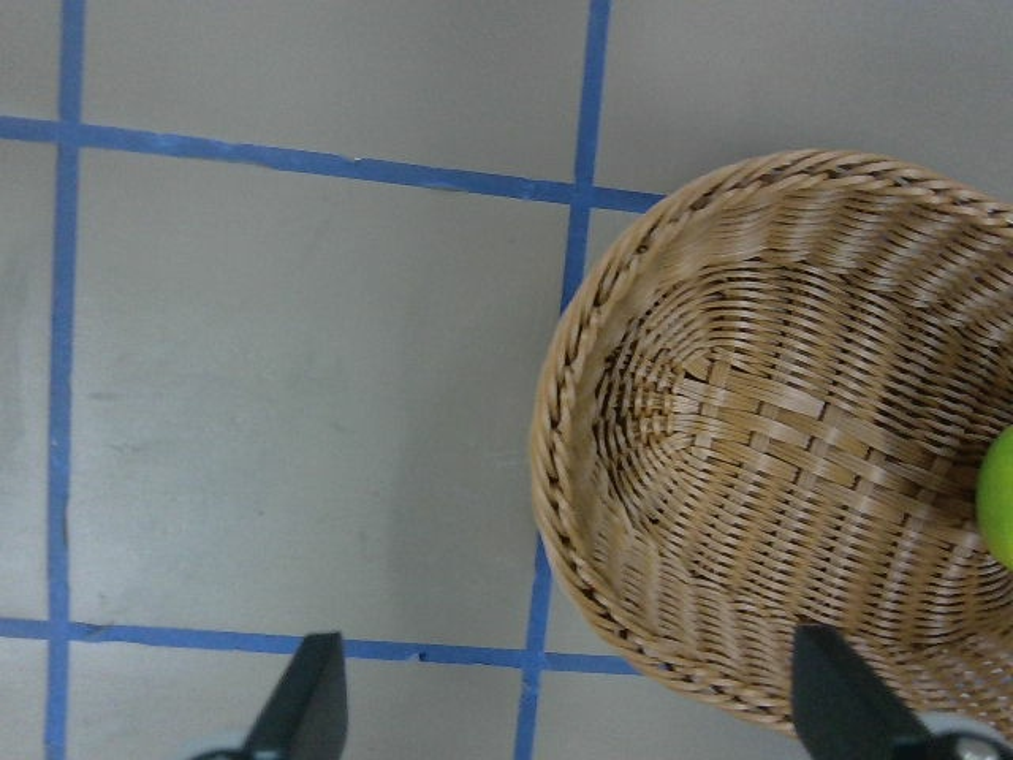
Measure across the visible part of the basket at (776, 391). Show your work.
Actual span ~ 23.7 cm
Edges: (771, 155), (771, 725)
Span in the image = 725 - 155 = 570 px
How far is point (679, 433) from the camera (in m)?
0.355
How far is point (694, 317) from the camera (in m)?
0.349
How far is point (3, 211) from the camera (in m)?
0.331
